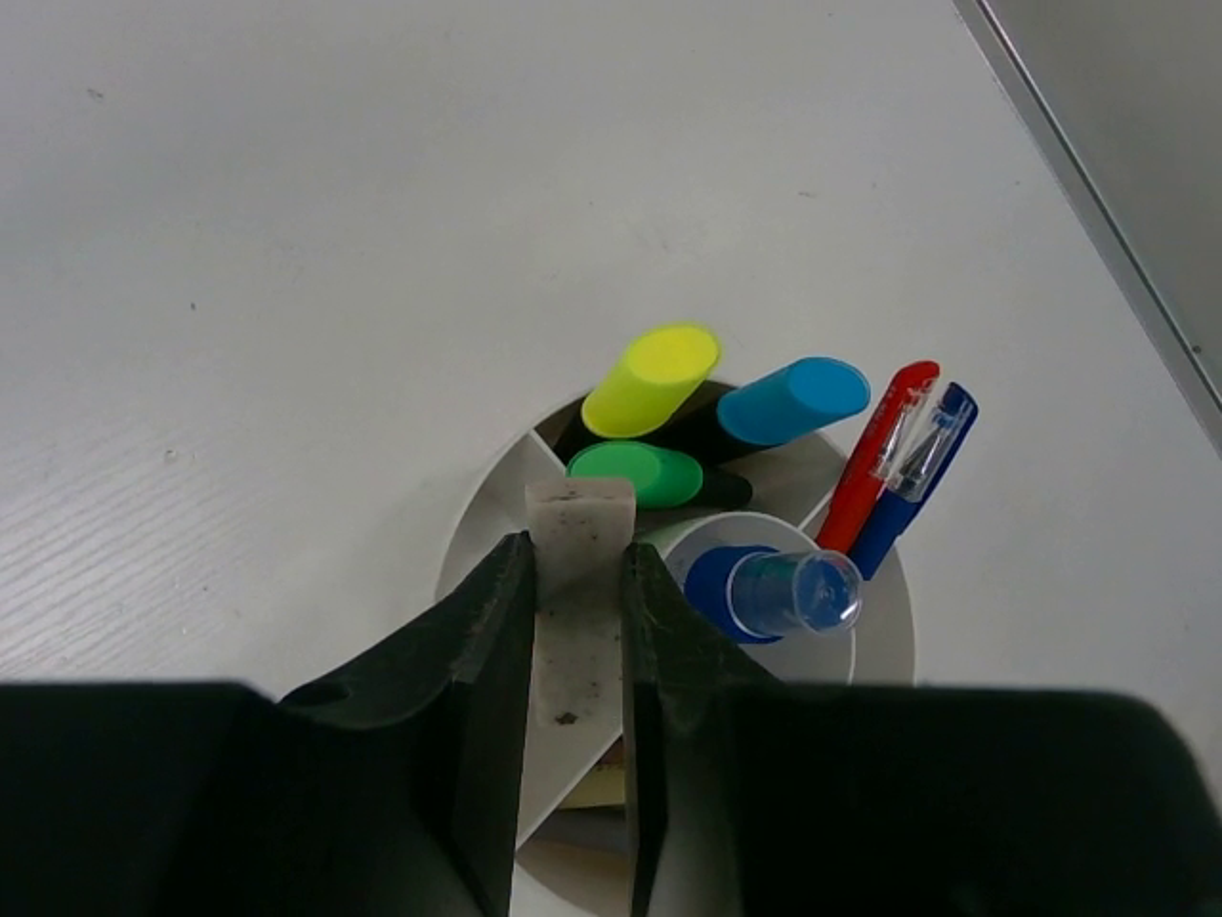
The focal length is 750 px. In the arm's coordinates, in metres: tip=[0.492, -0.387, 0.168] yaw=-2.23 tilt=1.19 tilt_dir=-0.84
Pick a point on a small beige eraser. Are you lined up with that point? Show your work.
Small beige eraser: at (577, 640)
Going straight down, the gripper lands at: (575, 555)
Offset right in the picture ≈ 0.002 m
Offset up in the picture ≈ -0.016 m
Picture right, in the arm's axes = (cos(yaw), sin(yaw)) = (cos(-2.23), sin(-2.23)) = (-0.612, -0.790)
Picture up, in the arm's axes = (-sin(yaw), cos(yaw)) = (0.790, -0.612)
Move = offset right × picture right + offset up × picture up = 0.002 × (-0.612, -0.790) + (-0.016) × (0.790, -0.612) = (-0.014, 0.008) m
New position = tip + move = (0.492, -0.387) + (-0.014, 0.008) = (0.478, -0.379) m
Length of the move = √((-0.014)² + 0.008²) = 0.016 m
Lined up (within 0.02 m)? 0.016 < 0.02, so yes
